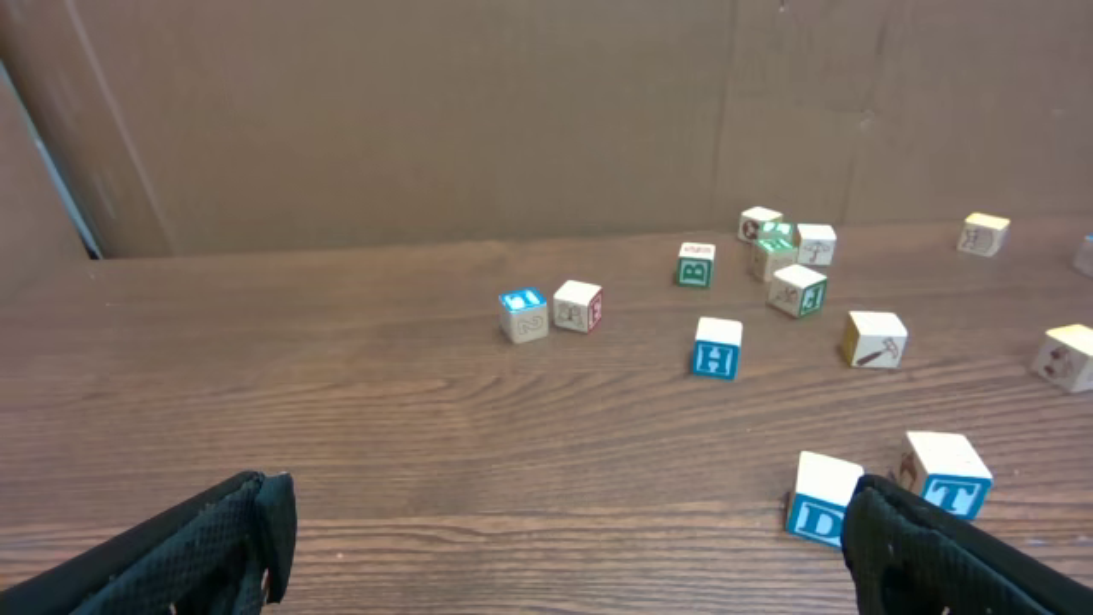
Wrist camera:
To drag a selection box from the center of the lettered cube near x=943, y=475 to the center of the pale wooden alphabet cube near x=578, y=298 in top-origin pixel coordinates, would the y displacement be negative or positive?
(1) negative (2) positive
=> (1) negative
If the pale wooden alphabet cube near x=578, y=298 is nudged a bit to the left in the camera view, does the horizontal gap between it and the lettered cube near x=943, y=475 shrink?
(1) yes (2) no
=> (2) no
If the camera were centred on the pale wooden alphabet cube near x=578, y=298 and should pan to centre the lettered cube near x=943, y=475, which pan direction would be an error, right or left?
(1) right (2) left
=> (2) left
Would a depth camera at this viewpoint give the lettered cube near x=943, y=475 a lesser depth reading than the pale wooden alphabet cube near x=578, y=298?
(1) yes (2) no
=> (1) yes
